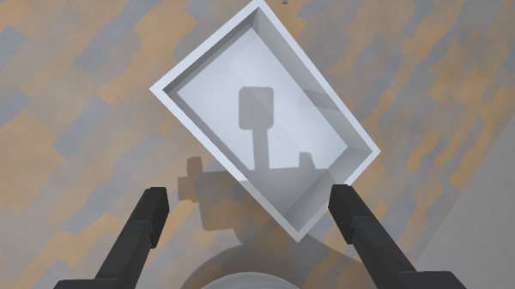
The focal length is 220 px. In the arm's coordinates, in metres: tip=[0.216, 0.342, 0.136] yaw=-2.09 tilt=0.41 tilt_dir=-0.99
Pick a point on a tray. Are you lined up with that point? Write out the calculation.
Tray: at (269, 117)
Spot straight below the gripper: (232, 173)
Error right in the image ≈ 0.047 m
Error up in the image ≈ 0.050 m
Image right, in the arm's axes = (cos(yaw), sin(yaw)) = (cos(-2.09), sin(-2.09)) = (-0.496, -0.868)
Image up, in the arm's axes = (-sin(yaw), cos(yaw)) = (0.868, -0.496)
Move = error right × image right + error up × image up = 0.047 × (-0.496, -0.868) + 0.050 × (0.868, -0.496) = (0.020, -0.066) m
Goal = tip + move = (0.216, 0.342) + (0.020, -0.066) = (0.236, 0.276) m
Distance to move = √(0.020² + (-0.066)²) = 0.069 m
Lined up (within 0.02 m)? 0.069 ≥ 0.02, so no
